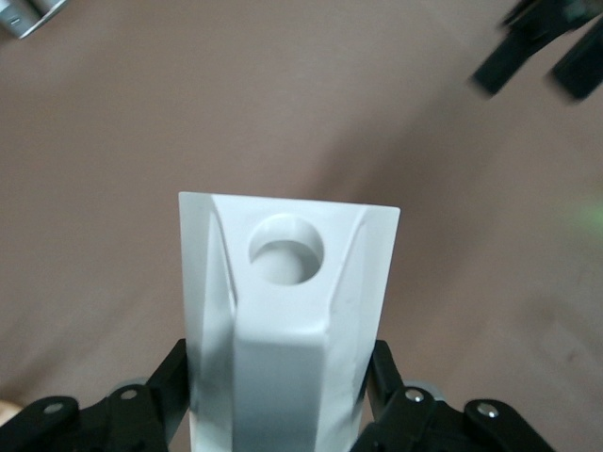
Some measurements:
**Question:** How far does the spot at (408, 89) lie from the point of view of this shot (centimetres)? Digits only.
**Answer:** 60.9

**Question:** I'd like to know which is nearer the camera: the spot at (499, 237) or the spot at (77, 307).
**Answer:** spot at (77, 307)

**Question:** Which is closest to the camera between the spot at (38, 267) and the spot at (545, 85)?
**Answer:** spot at (38, 267)

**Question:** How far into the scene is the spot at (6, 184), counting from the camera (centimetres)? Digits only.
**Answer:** 48.6

